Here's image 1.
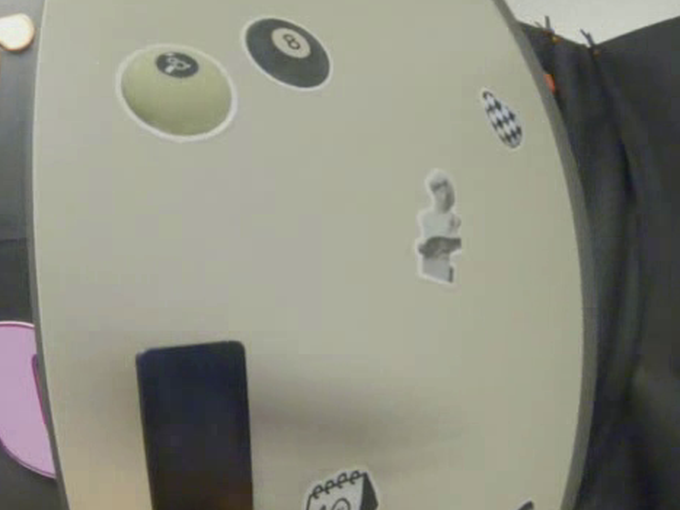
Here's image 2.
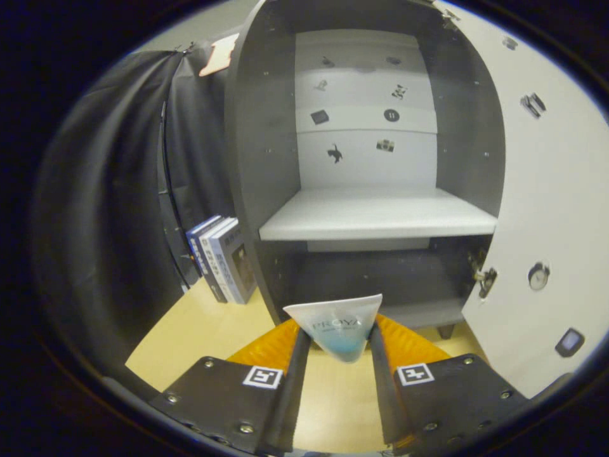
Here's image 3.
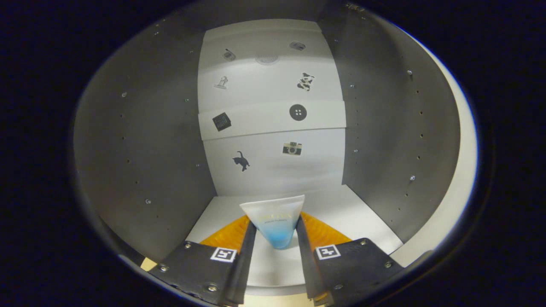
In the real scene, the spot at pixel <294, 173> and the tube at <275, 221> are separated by 221 millimetres, point to point.
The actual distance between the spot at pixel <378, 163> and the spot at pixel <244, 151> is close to 272 millimetres.
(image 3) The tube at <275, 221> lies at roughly 112 millimetres from the camera.
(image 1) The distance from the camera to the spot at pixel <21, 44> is 567 millimetres.
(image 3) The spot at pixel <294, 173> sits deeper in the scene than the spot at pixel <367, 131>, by 111 millimetres.
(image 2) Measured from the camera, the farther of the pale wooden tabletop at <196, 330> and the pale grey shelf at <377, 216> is the pale wooden tabletop.
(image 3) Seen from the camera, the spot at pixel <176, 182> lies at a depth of 187 millimetres.
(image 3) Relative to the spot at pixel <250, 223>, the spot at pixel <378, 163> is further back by 73 millimetres.
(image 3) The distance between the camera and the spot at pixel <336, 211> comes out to 229 millimetres.
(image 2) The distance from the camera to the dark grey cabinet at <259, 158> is 261 millimetres.
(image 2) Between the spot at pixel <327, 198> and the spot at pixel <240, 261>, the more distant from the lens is the spot at pixel <240, 261>.
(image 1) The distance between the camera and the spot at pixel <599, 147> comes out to 919 millimetres.
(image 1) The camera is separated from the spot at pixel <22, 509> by 485 millimetres.
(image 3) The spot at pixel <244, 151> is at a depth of 308 millimetres.
